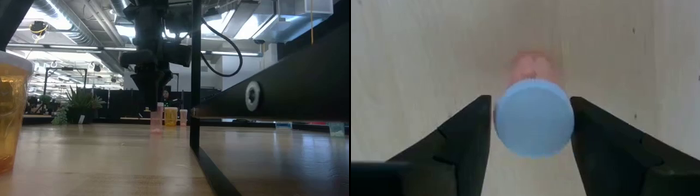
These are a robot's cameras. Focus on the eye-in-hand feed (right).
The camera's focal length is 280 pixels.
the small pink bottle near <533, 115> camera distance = 4 inches
